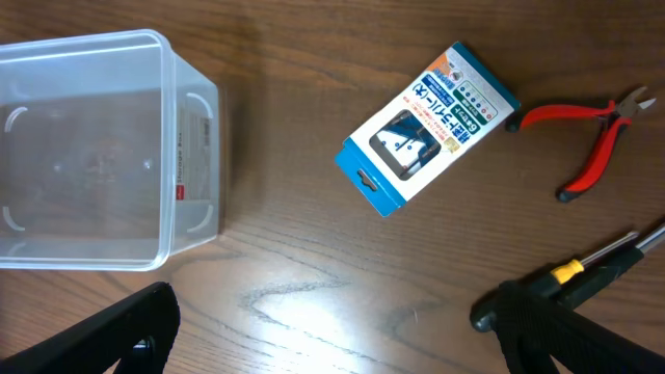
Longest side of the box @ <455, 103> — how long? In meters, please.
approx. 0.148 m

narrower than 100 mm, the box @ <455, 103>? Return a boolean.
true

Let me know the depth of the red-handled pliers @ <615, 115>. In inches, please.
approx. 10.7 in

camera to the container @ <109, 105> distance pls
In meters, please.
approx. 0.376 m

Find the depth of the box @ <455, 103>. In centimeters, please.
approx. 28.1 cm

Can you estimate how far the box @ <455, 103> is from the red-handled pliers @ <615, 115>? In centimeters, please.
approx. 12.8 cm

